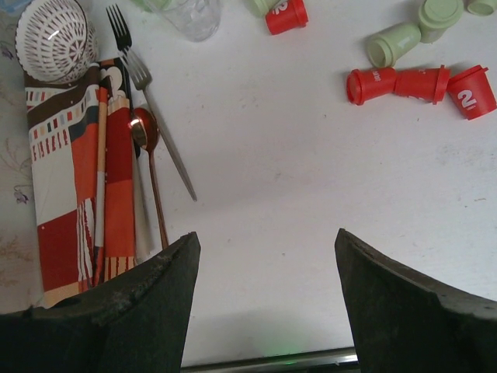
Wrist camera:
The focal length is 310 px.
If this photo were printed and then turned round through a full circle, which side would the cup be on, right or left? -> Right.
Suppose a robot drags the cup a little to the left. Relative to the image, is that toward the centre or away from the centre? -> Toward the centre.
